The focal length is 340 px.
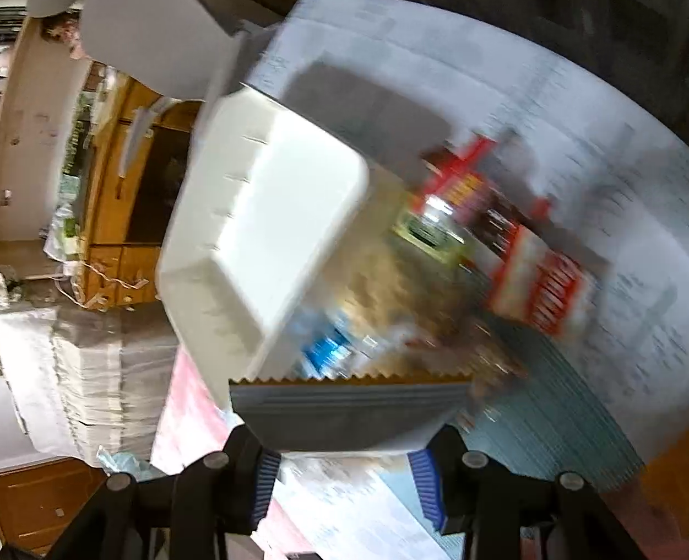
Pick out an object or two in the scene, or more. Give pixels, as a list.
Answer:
- serrated-edged packet [348, 414]

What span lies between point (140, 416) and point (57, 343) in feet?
2.679

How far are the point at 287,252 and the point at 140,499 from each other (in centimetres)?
36.0

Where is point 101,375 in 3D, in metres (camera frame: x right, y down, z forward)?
(-1.259, 0.462, 1.355)

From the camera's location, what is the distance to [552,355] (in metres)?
0.230

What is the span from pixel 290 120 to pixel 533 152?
309 millimetres

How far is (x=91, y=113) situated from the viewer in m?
1.030

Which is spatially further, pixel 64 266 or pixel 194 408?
pixel 64 266

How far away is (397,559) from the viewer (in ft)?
1.008

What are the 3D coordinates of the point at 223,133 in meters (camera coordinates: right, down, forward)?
(-0.152, -0.188, 0.379)

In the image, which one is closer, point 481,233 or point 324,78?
point 481,233

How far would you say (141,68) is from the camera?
2.297 feet

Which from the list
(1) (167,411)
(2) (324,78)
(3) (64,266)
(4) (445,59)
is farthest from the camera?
(3) (64,266)

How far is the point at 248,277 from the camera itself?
0.455m

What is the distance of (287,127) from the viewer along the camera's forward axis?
416 millimetres

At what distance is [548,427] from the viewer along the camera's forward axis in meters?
0.227

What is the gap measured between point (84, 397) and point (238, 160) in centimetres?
175.3

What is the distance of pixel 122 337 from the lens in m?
1.366
